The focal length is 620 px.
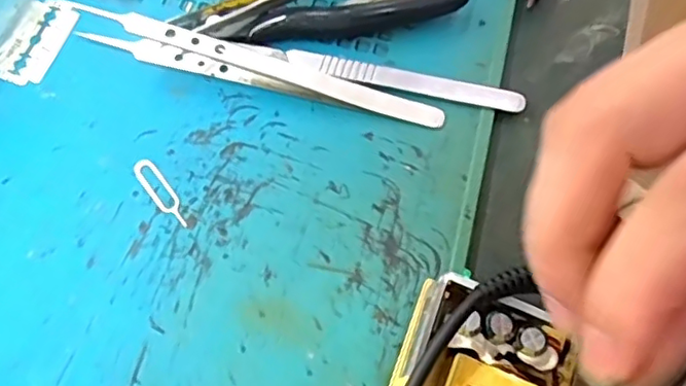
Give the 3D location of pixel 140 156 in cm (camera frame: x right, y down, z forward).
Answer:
(-8.0, -1.4, 24.1)

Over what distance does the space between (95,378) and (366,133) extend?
0.133 m

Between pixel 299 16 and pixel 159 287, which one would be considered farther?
pixel 299 16

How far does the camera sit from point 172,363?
21.5cm

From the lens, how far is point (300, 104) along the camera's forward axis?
250 mm

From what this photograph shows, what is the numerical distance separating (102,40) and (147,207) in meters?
0.079

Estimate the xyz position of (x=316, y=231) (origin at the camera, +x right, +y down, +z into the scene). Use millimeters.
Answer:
(-10, 14, 232)

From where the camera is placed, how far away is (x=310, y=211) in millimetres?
235

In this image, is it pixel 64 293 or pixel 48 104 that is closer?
pixel 64 293

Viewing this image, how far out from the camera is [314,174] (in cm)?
24.0

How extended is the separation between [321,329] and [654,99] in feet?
0.438

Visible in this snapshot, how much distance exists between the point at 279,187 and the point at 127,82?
80 mm

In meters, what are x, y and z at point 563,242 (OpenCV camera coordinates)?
(0.050, 0.011, 0.142)

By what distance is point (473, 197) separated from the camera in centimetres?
23.6

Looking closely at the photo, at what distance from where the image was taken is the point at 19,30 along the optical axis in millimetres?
259

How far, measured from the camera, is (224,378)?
0.700ft

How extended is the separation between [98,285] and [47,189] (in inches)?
1.74

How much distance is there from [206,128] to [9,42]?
95mm

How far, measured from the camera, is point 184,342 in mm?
217

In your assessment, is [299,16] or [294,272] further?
[299,16]

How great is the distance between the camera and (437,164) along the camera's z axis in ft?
0.794
